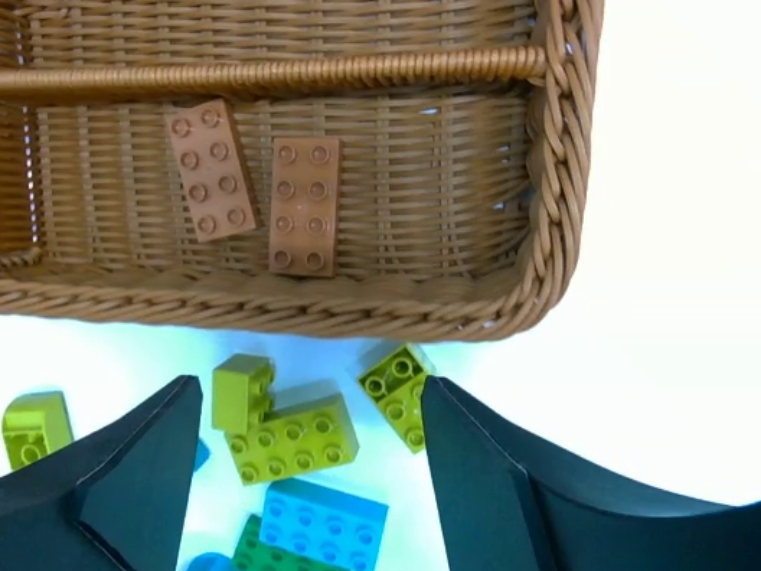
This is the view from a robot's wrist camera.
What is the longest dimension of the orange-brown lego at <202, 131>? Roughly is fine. 6 centimetres
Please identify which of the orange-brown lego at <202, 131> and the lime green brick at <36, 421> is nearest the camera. the orange-brown lego
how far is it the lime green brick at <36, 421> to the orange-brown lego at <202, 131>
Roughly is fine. 19 centimetres
